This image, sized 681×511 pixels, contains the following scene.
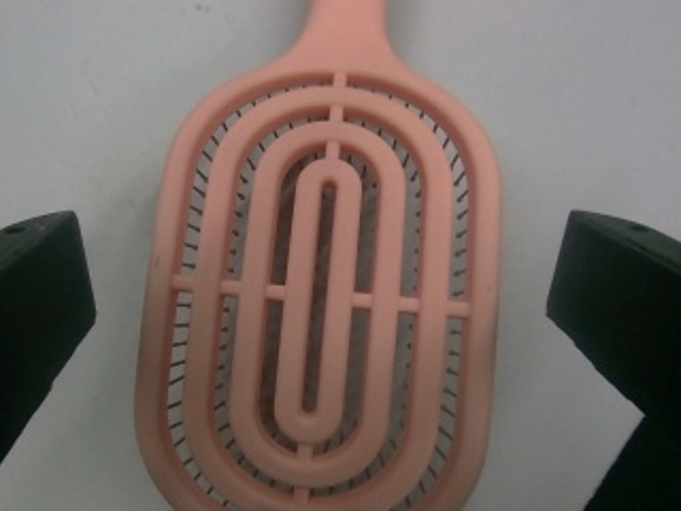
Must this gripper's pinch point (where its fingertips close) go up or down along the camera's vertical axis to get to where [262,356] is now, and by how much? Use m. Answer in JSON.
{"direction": "down", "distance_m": 0.027}

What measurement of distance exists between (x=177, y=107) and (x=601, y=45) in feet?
0.42

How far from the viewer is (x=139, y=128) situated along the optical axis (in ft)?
0.45

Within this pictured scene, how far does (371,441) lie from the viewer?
0.10m

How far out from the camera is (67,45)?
0.456 feet

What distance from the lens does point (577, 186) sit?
0.452ft

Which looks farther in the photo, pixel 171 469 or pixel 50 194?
pixel 50 194

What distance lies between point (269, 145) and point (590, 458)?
0.12m

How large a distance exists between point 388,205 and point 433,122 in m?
0.02

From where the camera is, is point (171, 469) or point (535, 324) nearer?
point (171, 469)

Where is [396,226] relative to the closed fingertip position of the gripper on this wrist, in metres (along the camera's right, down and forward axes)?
(0.017, -0.002, -0.005)

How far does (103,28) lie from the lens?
0.459 feet

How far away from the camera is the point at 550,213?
137 mm

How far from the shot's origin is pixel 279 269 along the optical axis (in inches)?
4.23

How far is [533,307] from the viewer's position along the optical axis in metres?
0.13

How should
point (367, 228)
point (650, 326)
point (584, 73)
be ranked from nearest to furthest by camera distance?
point (650, 326) < point (367, 228) < point (584, 73)

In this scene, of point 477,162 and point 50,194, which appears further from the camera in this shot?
point 50,194

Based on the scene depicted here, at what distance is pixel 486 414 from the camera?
9.6 cm

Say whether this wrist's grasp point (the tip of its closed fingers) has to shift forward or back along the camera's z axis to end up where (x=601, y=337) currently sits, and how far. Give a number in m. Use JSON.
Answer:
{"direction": "back", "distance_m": 0.026}

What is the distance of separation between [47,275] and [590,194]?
13.7 centimetres

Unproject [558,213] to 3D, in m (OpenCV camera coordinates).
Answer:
(0.061, -0.012, 0.137)

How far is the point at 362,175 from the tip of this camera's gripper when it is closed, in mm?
20

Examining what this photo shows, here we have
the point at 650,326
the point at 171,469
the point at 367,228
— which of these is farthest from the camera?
the point at 367,228

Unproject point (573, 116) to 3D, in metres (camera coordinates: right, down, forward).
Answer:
(0.067, -0.040, 0.140)

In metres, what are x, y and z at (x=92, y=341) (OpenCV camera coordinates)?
(-0.072, 0.025, 0.128)

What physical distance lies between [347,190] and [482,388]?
0.164 ft

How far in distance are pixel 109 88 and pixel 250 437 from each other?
0.11 metres
